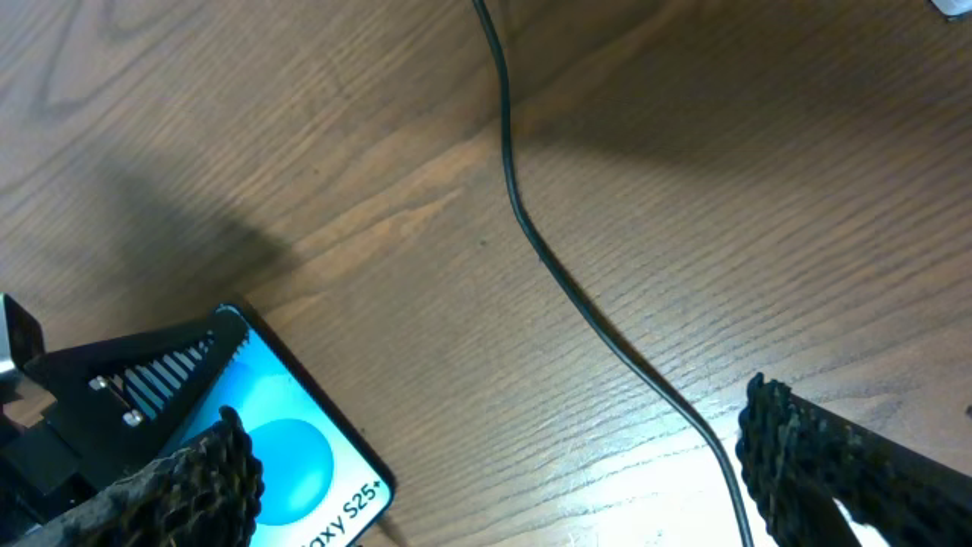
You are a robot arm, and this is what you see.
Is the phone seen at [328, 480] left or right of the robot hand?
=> left
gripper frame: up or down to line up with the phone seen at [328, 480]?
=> down
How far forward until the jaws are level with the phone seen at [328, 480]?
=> about 0.135 metres
